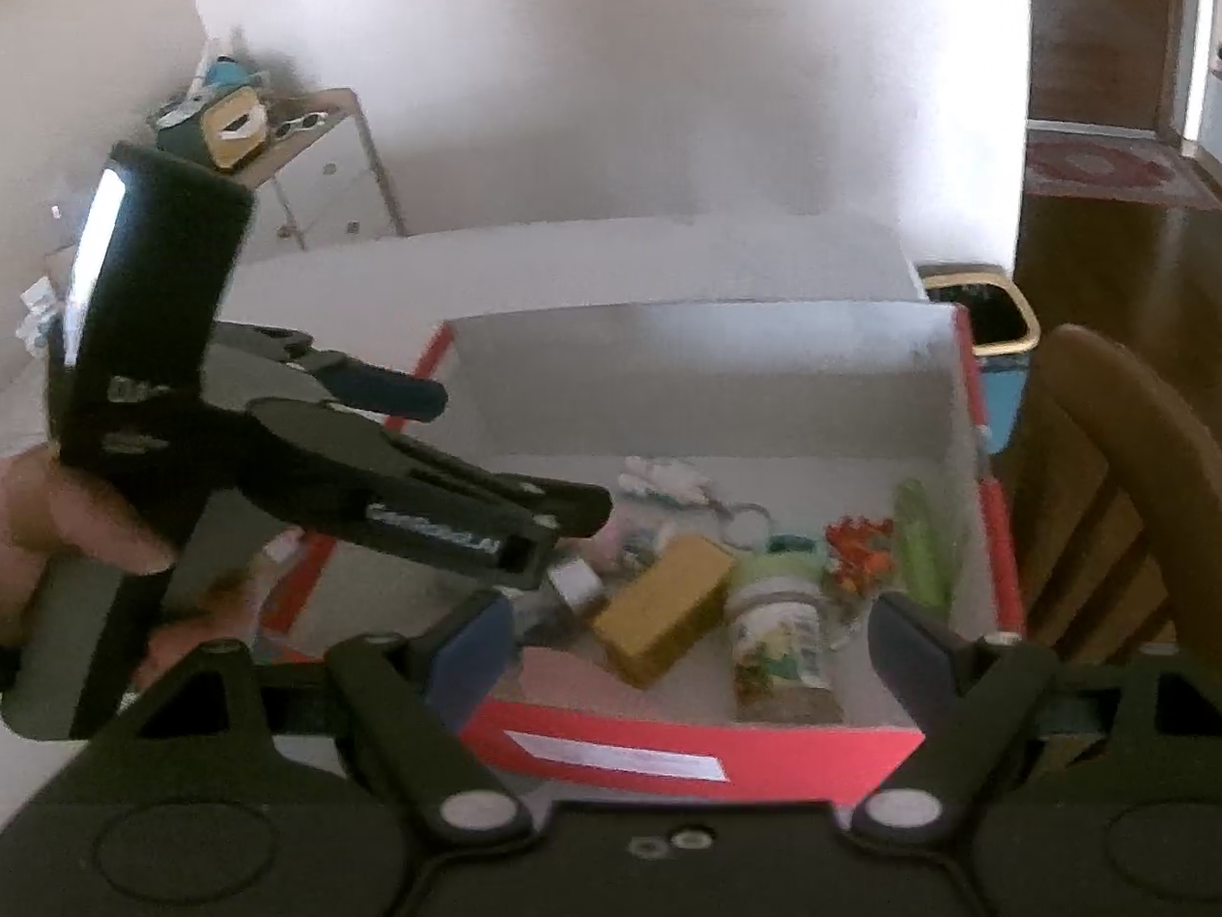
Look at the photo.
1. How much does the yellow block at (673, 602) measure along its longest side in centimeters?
7.2 centimeters.
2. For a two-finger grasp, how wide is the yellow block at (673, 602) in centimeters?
3.9 centimeters.
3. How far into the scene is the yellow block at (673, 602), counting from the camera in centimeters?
31.3 centimeters.
